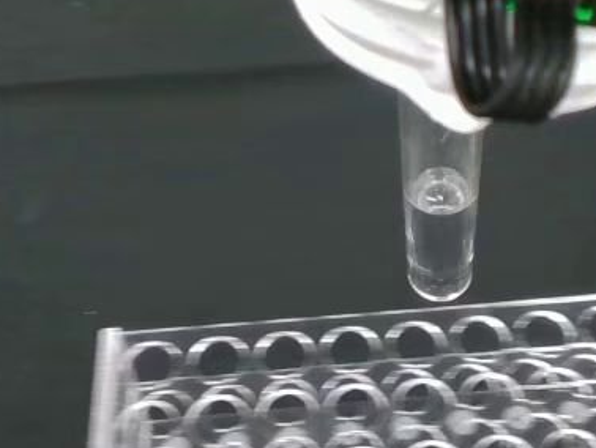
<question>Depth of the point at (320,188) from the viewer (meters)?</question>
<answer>0.495</answer>
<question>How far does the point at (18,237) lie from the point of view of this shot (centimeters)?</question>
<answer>48.0</answer>
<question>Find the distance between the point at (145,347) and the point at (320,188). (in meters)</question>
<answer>0.143</answer>
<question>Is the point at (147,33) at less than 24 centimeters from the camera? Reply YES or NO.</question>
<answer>NO</answer>
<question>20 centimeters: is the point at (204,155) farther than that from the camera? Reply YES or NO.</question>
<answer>YES</answer>
